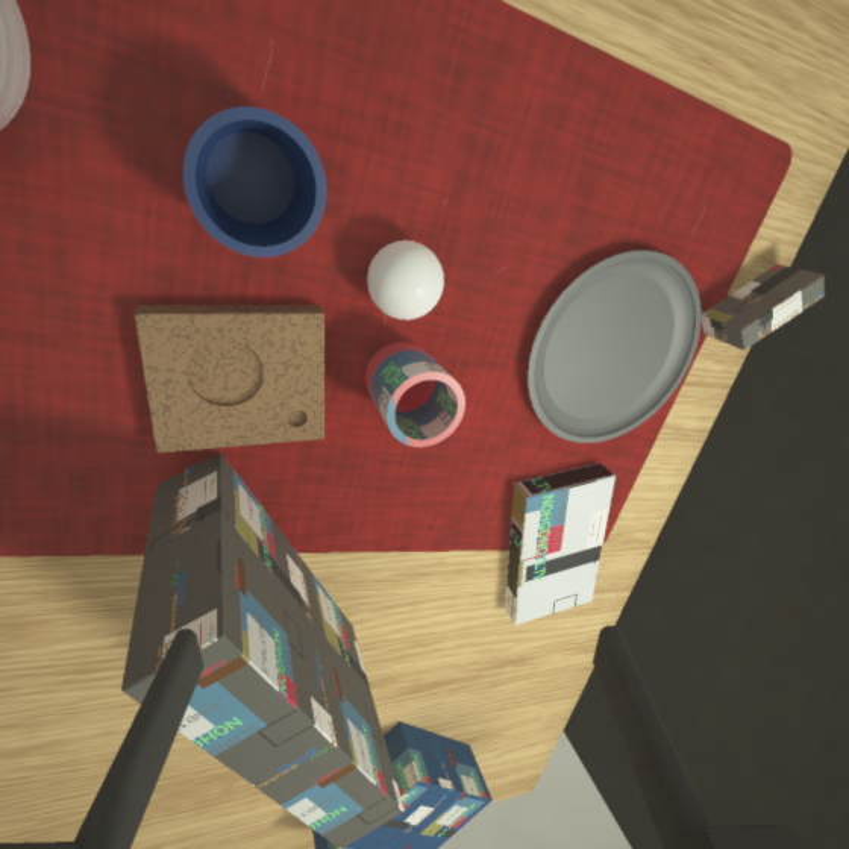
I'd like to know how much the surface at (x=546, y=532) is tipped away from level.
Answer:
0°
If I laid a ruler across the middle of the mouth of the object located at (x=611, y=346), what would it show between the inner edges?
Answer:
13.8 centimeters
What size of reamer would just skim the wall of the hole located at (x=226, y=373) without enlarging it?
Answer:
4.0 centimeters
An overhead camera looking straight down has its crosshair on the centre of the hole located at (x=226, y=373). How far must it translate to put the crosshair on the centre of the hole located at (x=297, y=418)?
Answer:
4.9 centimeters
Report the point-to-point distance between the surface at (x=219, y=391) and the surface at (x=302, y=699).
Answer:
16.8 centimeters
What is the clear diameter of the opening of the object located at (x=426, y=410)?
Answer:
3.9 centimeters
